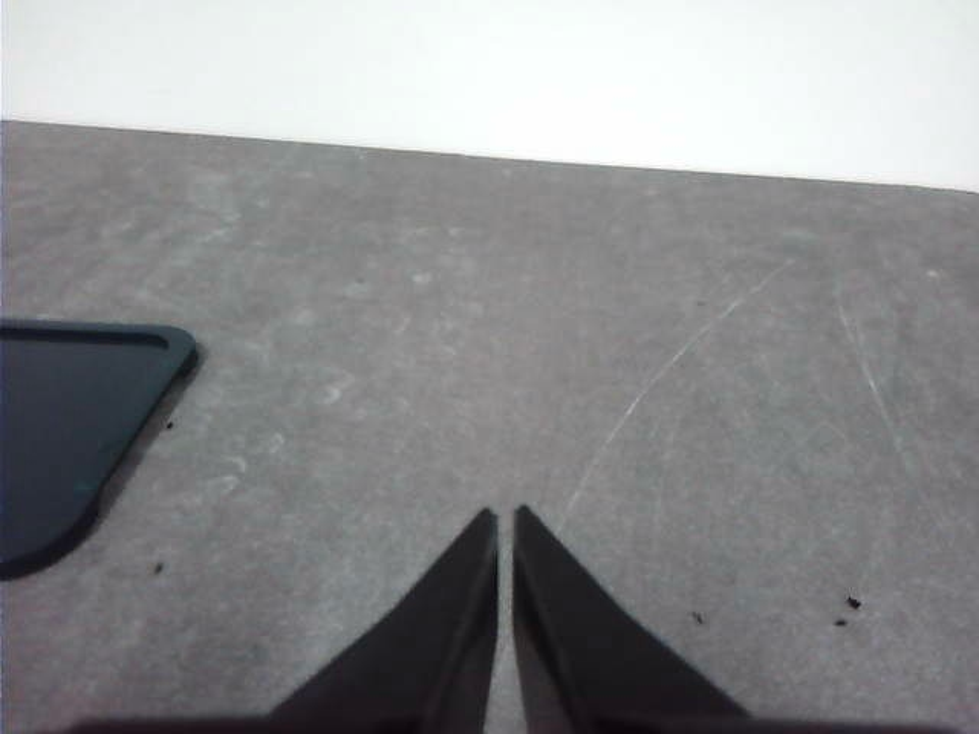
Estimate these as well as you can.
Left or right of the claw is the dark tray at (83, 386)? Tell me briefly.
Hmm, left.
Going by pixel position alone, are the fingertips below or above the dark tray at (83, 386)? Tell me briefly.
In the picture, the fingertips are below the dark tray at (83, 386).
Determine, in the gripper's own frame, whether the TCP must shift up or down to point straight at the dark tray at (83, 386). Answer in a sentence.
You'd move down.
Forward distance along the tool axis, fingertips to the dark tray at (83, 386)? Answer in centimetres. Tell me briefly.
Around 20.2 centimeters forward.
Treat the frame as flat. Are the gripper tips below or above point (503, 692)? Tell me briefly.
The gripper tips appear above point (503, 692) in the frame.
